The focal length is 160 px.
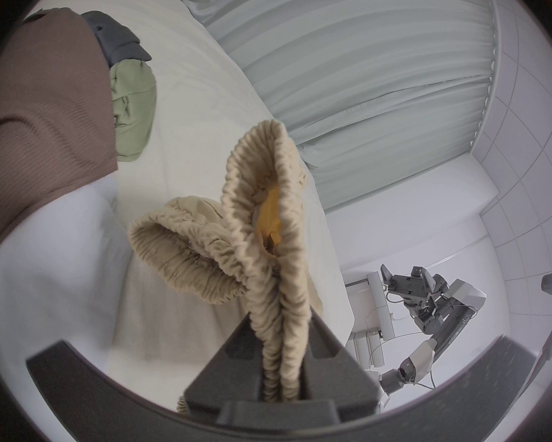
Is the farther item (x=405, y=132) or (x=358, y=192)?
(x=358, y=192)

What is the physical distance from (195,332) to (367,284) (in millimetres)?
2665

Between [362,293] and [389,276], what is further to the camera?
[362,293]

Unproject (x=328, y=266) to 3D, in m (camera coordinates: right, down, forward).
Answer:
(0.257, 0.227, 0.753)

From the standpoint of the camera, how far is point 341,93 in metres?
0.921

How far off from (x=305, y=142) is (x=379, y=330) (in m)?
2.655

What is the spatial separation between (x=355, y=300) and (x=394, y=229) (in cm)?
129.1

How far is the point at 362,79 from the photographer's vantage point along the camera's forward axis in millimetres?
806

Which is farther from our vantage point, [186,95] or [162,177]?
[186,95]

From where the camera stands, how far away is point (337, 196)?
6.513 ft

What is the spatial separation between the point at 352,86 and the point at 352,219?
1.664 m

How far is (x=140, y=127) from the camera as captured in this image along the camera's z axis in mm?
131

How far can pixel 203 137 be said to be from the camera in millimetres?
259

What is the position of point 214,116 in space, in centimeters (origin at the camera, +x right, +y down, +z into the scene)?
(-14.2, -23.7, 30.9)

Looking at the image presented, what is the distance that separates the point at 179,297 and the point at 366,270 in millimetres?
2600

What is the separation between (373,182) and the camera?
178.0 centimetres

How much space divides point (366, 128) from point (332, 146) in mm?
357

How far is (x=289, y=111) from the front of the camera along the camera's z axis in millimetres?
1063

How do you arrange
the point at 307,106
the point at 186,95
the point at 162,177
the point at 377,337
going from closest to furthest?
1. the point at 162,177
2. the point at 186,95
3. the point at 307,106
4. the point at 377,337

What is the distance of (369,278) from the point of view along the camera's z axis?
2082mm

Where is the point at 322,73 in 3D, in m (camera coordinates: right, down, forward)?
(0.301, -0.969, 0.784)

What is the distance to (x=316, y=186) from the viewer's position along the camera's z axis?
1.806m

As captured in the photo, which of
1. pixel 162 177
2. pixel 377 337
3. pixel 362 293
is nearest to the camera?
pixel 162 177
